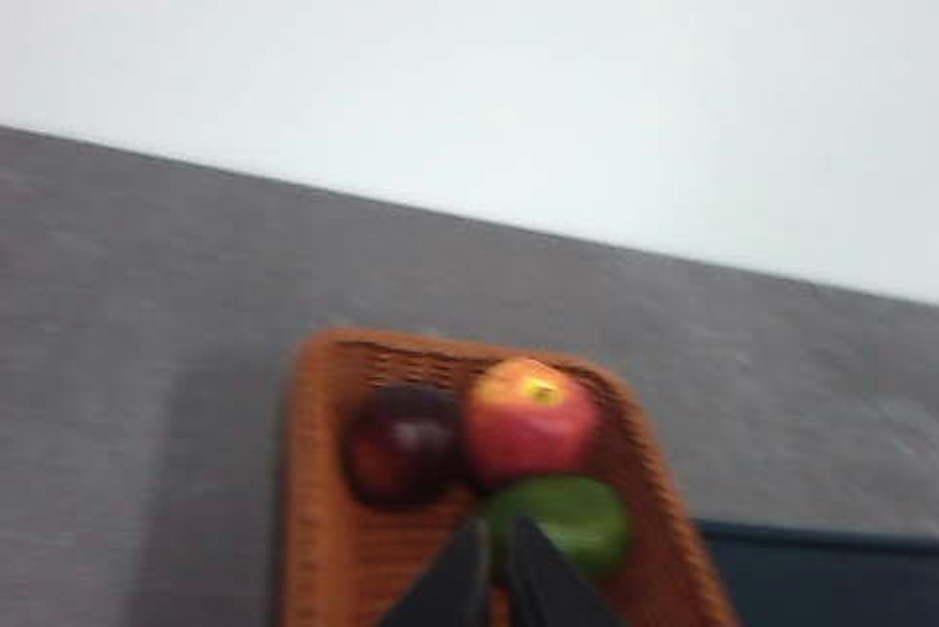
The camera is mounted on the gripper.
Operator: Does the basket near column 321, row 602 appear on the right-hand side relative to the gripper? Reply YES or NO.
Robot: NO
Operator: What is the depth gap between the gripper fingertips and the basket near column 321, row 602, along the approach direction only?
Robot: 7.0 inches
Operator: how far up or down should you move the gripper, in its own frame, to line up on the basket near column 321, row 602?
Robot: down by 5.8 inches
